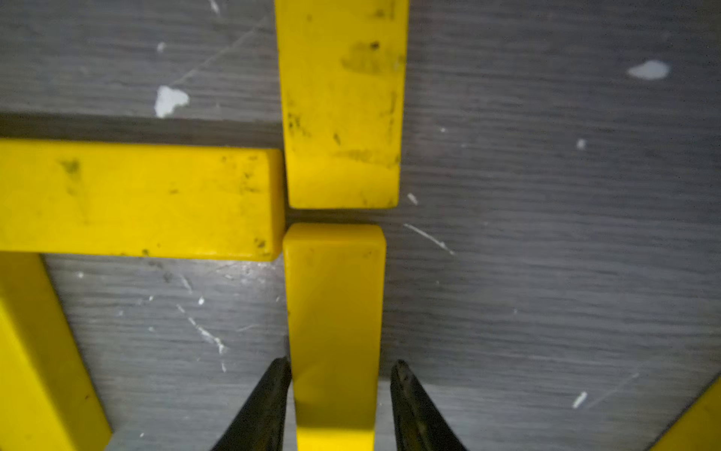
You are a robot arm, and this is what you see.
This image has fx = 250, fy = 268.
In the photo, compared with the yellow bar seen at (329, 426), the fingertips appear higher.
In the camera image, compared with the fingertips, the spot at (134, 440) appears lower.
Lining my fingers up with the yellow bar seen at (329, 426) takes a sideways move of 7 millimetres left.
